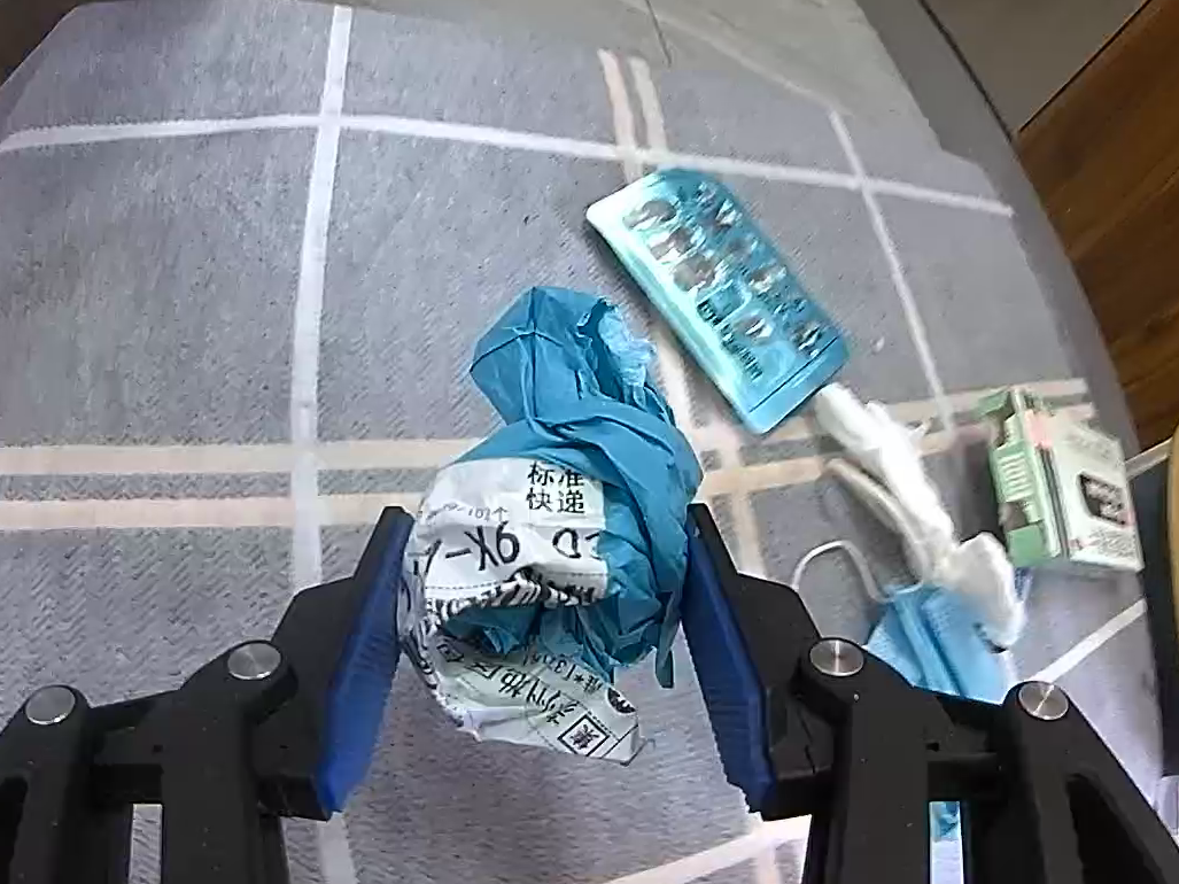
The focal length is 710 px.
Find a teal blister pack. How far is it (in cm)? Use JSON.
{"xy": [712, 272], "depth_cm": 24.4}
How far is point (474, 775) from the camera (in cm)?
15.2
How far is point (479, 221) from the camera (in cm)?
22.8
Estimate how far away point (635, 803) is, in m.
0.159
